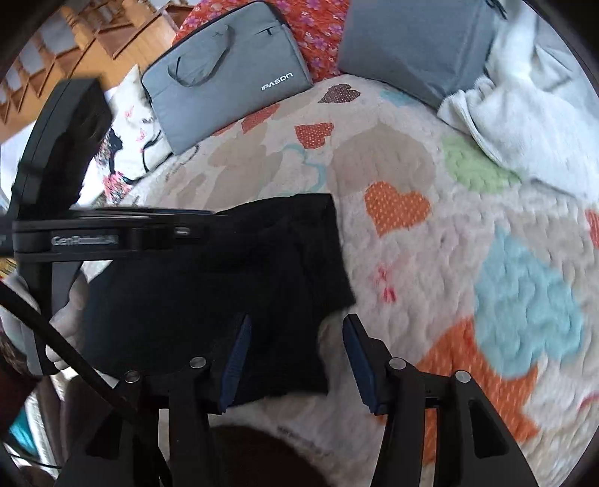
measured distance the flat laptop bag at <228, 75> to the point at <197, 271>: 0.439 m
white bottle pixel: not in this picture
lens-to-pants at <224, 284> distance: 0.185 m
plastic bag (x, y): not in view
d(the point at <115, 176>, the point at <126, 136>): 0.132 m
